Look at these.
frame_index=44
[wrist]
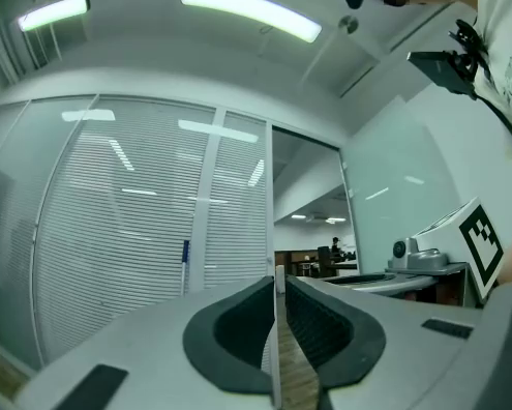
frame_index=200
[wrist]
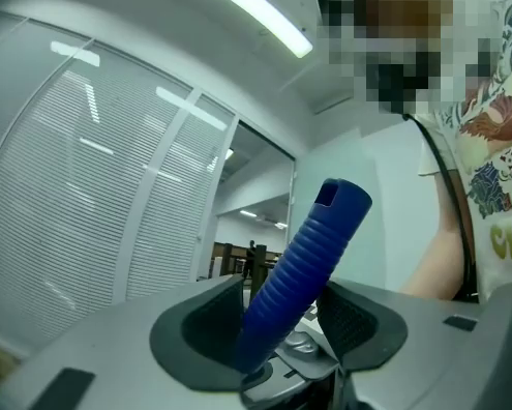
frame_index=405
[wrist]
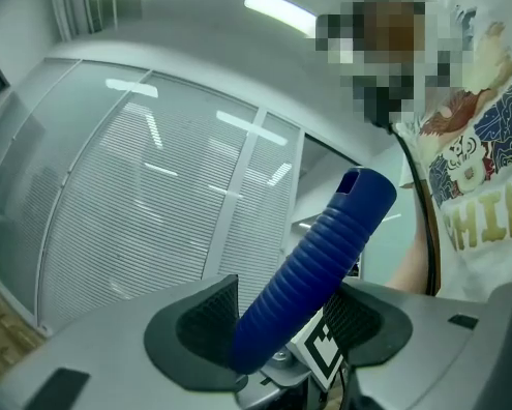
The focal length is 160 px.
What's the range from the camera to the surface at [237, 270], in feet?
3.3 feet.
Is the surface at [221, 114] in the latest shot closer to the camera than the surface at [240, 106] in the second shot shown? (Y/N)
Y.
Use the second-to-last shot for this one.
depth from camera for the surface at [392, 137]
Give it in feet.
4.0 feet.
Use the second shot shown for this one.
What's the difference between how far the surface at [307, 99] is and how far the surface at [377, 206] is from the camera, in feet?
4.1 feet.
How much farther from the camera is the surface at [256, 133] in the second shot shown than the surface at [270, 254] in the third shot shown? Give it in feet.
1.9 feet.
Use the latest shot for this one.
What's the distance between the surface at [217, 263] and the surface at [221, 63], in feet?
6.7 feet.
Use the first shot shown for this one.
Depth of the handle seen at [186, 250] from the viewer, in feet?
2.8 feet.
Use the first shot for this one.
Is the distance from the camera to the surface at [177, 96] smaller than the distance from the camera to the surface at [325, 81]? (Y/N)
Y.
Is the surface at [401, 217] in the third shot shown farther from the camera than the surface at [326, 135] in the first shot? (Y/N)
N.
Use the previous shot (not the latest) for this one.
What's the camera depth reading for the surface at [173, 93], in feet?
3.7 feet.
